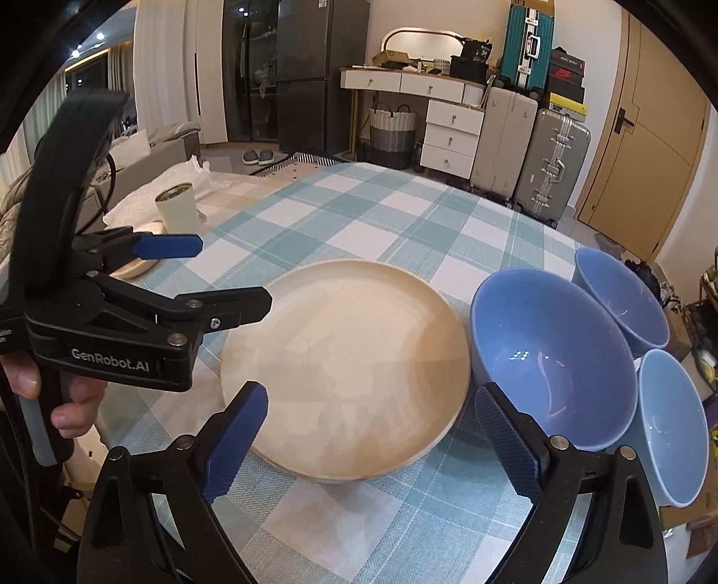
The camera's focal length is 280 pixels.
The depth of the point at (354, 104) is 159.6 centimetres.
Of the point at (547, 112) and the point at (387, 331), the one nearer the lens is the point at (387, 331).
Seen from the camera, the point at (285, 488) lies at a depth of 16.2 centimetres.
